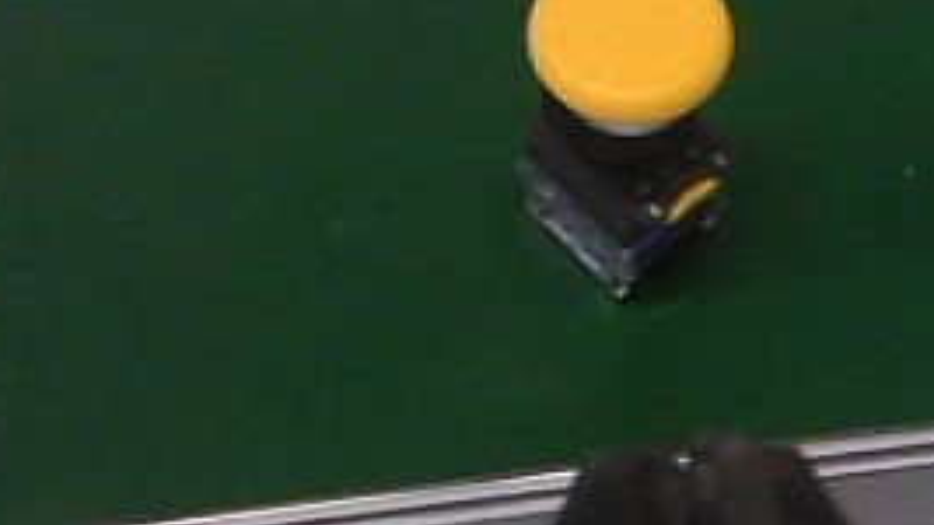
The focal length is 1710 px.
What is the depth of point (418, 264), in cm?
37.2
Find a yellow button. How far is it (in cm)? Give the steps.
Location: (627, 36)
Edge pixels: (529, 38), (732, 38)
Span in pixels = 732 - 529 = 203 px
Real span ≈ 3.8 cm
Depth = focal length · real span / span in pixels = 1710 · 3.8 / 203 = 32.0 cm
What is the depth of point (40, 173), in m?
0.38
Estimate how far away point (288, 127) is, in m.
0.39
